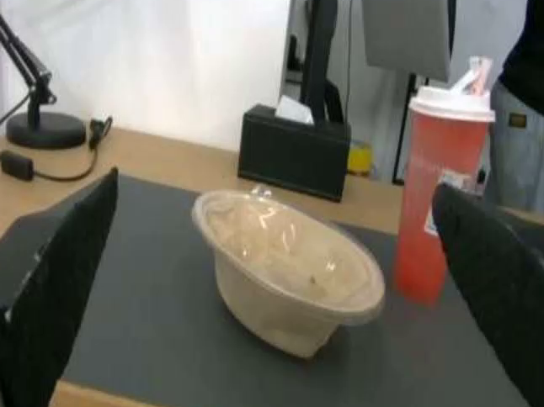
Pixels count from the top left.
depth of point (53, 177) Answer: 61.4 centimeters.
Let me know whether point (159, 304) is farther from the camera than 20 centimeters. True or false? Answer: True.
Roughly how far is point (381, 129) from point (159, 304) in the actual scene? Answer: 304.9 centimeters.
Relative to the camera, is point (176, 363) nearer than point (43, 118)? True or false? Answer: True.
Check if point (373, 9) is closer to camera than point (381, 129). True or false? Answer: True.
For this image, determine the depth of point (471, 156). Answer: 45.9 centimeters.
